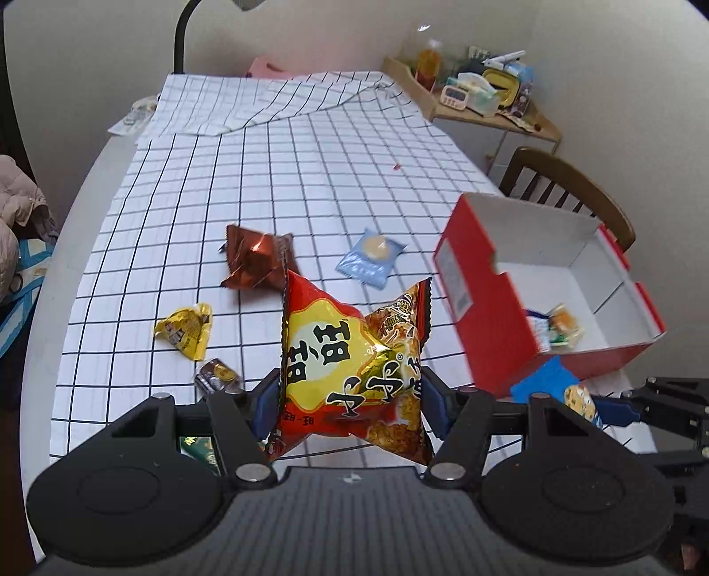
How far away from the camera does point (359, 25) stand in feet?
2.57

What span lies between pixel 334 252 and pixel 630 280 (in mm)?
434

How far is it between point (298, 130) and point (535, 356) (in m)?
0.60

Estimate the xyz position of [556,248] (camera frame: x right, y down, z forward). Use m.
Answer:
(0.328, -0.075, 0.454)

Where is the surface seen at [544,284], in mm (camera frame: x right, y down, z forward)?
(301, -17, 455)

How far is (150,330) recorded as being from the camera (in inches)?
11.98

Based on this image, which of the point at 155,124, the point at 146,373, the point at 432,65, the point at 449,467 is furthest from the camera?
the point at 432,65

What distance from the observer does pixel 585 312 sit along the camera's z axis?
17.23 inches

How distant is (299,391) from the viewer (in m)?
0.13

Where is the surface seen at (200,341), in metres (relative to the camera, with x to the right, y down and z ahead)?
(-0.151, 0.046, 0.307)

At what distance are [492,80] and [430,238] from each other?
0.85 metres

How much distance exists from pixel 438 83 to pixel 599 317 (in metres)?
0.83

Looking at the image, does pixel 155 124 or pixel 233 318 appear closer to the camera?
pixel 233 318

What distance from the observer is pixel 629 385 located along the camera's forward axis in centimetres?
36.1

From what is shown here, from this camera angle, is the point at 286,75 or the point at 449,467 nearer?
the point at 449,467

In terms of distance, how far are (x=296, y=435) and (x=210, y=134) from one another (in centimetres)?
62.4

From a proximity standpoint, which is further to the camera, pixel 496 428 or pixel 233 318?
pixel 233 318

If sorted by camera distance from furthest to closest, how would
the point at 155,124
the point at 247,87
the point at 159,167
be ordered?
the point at 247,87
the point at 155,124
the point at 159,167

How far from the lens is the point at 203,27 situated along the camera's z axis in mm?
646

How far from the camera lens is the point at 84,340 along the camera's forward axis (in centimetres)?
27.6

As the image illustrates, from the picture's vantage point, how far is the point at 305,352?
5.42 inches

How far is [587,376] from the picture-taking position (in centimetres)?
34.4

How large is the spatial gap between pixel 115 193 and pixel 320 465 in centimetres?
50.7
